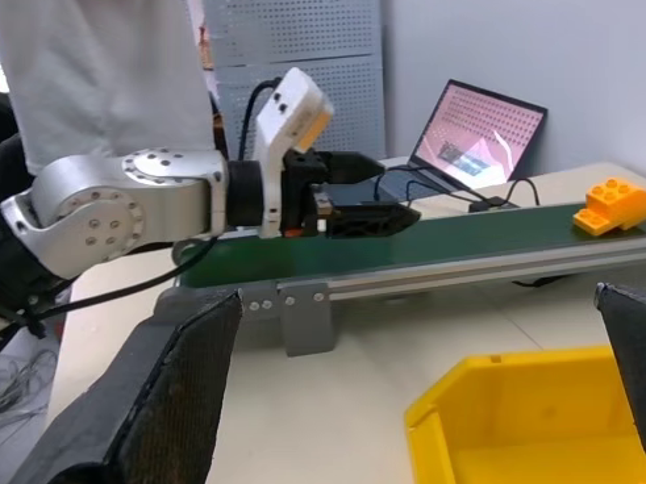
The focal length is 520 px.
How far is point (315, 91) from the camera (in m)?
0.34
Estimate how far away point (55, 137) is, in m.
0.74
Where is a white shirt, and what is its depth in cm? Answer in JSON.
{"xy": [104, 71], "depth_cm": 74.2}
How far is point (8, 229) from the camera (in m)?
0.30
